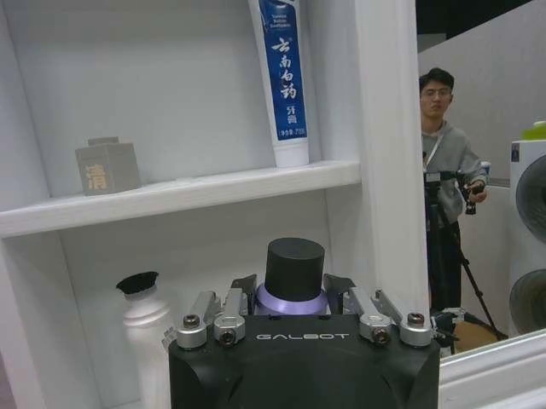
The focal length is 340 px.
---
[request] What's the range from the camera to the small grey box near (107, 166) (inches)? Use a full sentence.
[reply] The camera is separated from the small grey box near (107, 166) by 10.4 inches.
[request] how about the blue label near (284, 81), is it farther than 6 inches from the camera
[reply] Yes
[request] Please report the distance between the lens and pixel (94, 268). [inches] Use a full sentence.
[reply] In this image, the depth of pixel (94, 268) is roughly 13.1 inches.
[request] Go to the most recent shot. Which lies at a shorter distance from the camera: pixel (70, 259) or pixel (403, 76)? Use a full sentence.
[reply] Between pixel (70, 259) and pixel (403, 76), the one closer to the camera is pixel (403, 76).
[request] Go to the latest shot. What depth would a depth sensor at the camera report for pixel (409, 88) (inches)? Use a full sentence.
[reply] Pixel (409, 88) has a depth from the camera of 10.8 inches.
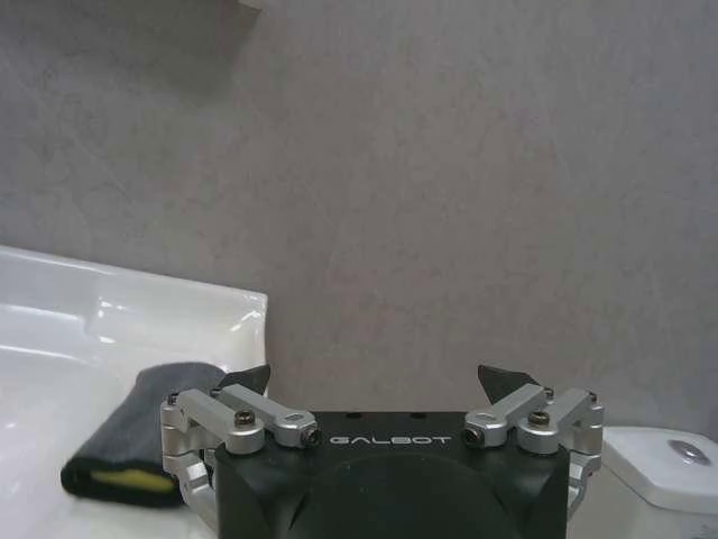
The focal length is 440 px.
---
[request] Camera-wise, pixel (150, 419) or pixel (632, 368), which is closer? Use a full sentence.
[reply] Weighing pixel (150, 419) against pixel (632, 368) for camera distance, the nearer is pixel (150, 419).
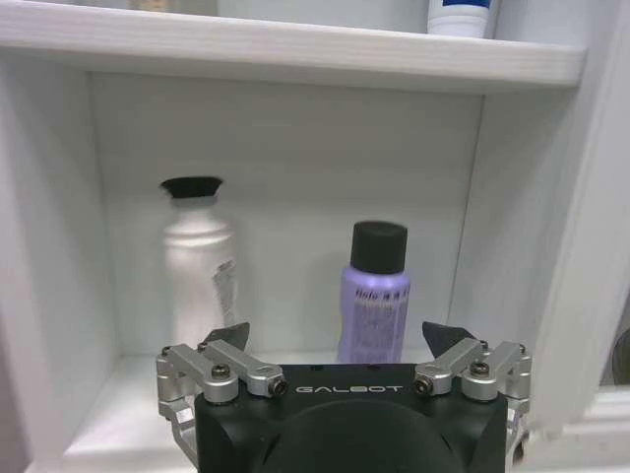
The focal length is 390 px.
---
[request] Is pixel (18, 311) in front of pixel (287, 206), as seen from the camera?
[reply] Yes
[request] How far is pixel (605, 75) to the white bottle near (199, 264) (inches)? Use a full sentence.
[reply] Going straight from pixel (605, 75) to the white bottle near (199, 264) covers 9.0 inches.
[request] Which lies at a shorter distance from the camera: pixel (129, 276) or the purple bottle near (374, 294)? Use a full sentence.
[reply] For pixel (129, 276) versus the purple bottle near (374, 294), closer to the camera is the purple bottle near (374, 294).
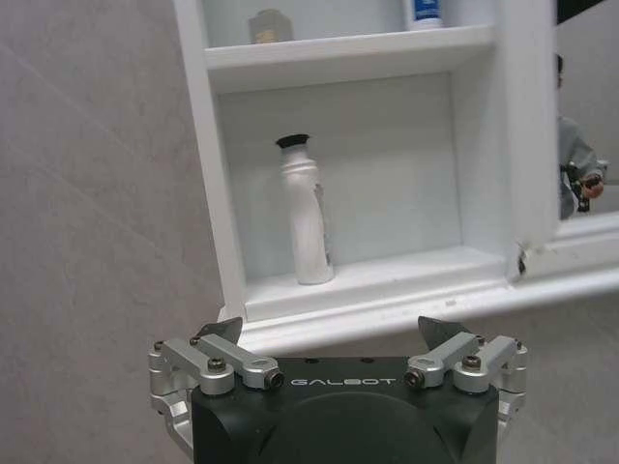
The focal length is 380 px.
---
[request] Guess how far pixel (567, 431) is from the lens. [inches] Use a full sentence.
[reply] Pixel (567, 431) is at a depth of 21.4 inches.
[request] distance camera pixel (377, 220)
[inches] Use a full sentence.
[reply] By my estimate, pixel (377, 220) is 18.7 inches from the camera.
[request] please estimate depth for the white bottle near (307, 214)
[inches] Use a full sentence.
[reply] The scene depth at the white bottle near (307, 214) is 15.4 inches.
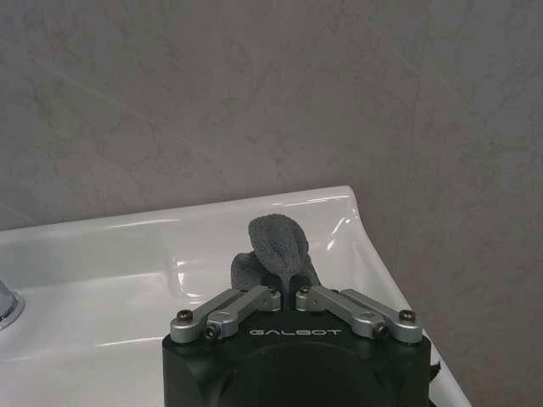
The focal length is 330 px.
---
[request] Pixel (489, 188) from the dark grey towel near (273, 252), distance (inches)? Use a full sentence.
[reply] The dark grey towel near (273, 252) lies at a distance from pixel (489, 188) of about 14.8 inches.
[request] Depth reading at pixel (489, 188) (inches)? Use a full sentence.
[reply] The depth of pixel (489, 188) is 17.1 inches.
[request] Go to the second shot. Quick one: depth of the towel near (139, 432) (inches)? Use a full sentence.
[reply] The towel near (139, 432) appears at a camera distance of 13.5 inches.
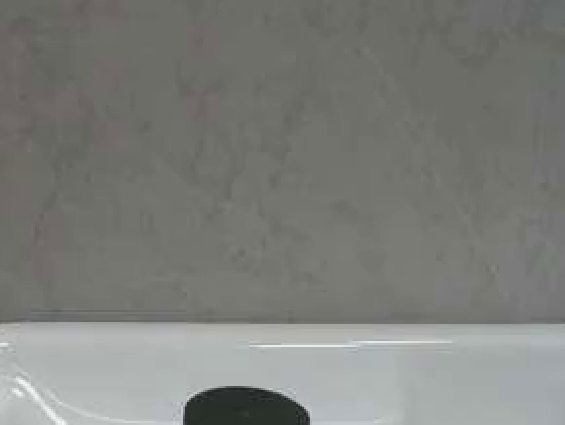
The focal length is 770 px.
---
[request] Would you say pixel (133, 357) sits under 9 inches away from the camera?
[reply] No
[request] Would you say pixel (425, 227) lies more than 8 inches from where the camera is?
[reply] Yes
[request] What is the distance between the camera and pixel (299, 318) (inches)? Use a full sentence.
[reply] Seen from the camera, pixel (299, 318) lies at a depth of 16.4 inches.
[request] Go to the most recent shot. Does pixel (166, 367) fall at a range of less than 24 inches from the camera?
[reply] Yes
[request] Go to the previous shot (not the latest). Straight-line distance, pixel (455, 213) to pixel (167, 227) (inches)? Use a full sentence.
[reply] In the real scene, pixel (455, 213) and pixel (167, 227) are separated by 14.8 inches, point to point.
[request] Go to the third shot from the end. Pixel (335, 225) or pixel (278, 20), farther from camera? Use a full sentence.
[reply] Comparing pixel (335, 225) with pixel (278, 20), the object at greater depth is pixel (335, 225).
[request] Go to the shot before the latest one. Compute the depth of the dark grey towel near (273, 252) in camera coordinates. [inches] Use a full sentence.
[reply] Along the camera's viewing axis, the dark grey towel near (273, 252) is 8.0 inches out.
